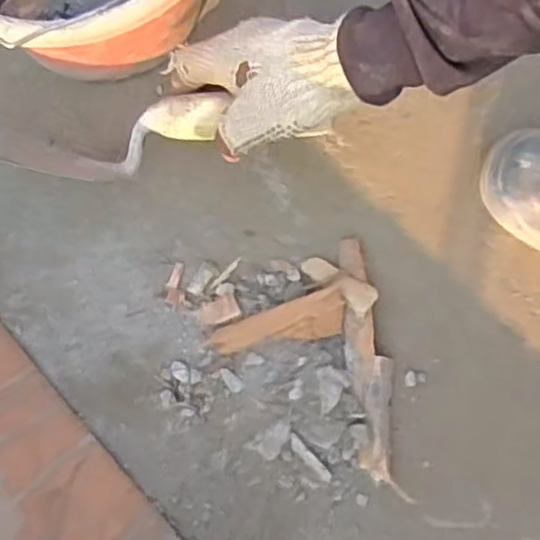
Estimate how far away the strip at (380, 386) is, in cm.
49.8
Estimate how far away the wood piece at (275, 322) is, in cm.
49.5
